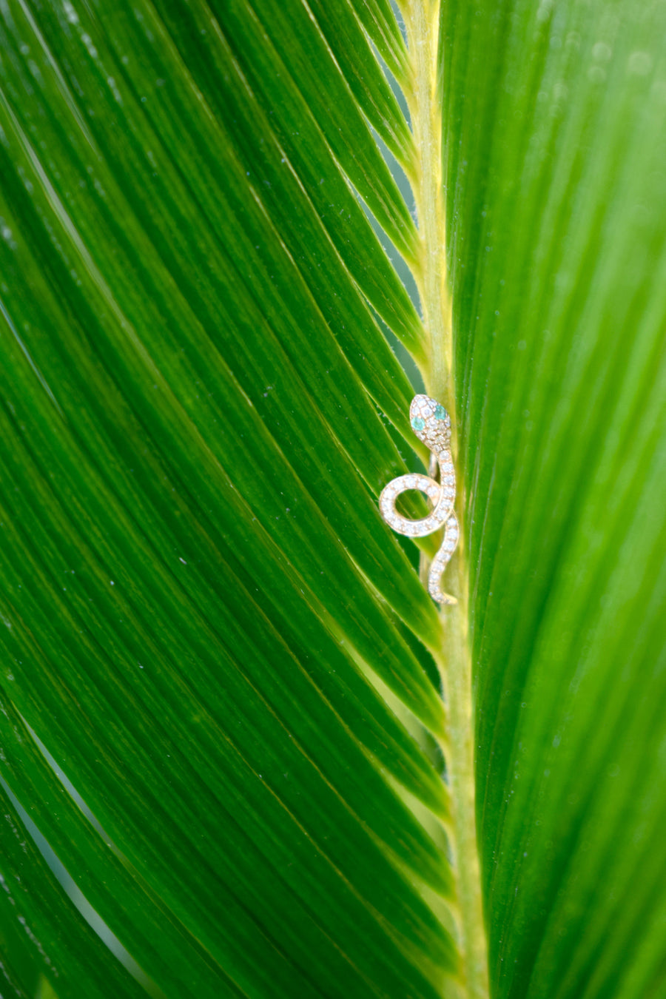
Let me know the depth of the diamond snake jewelry.
A. 1.8 inches B. 3.6 inches C. 7.3 inches
-> B
Estimate the distance between the camera and pixel (419, 580).
A. 3.9 inches B. 1.8 inches C. 2.7 inches D. 1.3 inches
-> A
what depth is pixel (545, 679) at
A. 3.2 inches B. 1.9 inches
-> A
